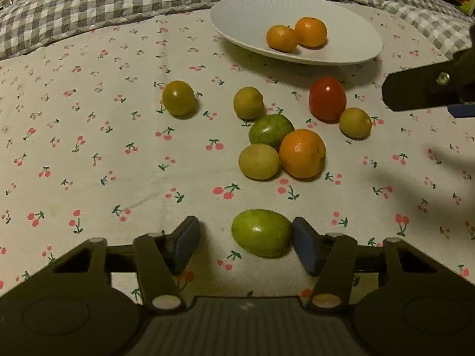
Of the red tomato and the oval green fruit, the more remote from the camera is the red tomato.
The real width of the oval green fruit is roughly 3.5 cm.
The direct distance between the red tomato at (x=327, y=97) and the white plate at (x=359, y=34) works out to 16.0 cm.
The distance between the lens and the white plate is 30.6 cm.
